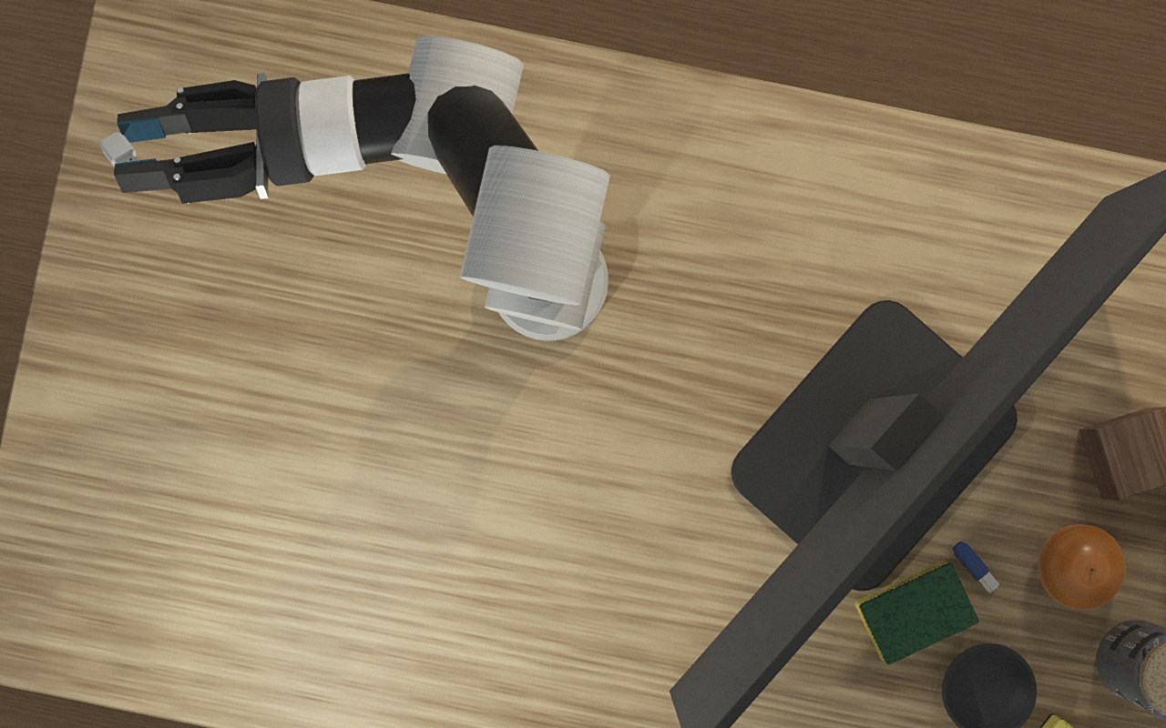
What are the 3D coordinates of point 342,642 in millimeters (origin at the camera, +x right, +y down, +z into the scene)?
(-212, 245, 1816)

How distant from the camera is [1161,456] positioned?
5.764 ft

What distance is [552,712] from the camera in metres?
1.814

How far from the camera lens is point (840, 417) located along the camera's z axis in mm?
1812

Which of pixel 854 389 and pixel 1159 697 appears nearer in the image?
pixel 1159 697

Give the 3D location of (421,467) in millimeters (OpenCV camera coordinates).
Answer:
(-143, 91, 1821)

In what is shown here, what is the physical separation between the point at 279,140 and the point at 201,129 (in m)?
0.090

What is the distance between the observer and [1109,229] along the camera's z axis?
1.549 metres

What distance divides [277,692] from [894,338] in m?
0.627

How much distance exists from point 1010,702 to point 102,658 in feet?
2.624

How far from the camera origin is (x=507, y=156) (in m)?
1.296

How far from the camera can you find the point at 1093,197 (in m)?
1.828

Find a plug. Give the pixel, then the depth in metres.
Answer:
(975, 566), 1.805 metres

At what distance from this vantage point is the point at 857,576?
1372 millimetres

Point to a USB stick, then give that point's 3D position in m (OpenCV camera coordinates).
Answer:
(117,148), at (-0.336, -0.156, 1.489)

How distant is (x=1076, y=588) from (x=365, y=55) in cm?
77.4

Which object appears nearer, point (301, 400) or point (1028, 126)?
point (301, 400)

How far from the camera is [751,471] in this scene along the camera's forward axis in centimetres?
181.0

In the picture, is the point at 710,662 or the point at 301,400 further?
the point at 301,400
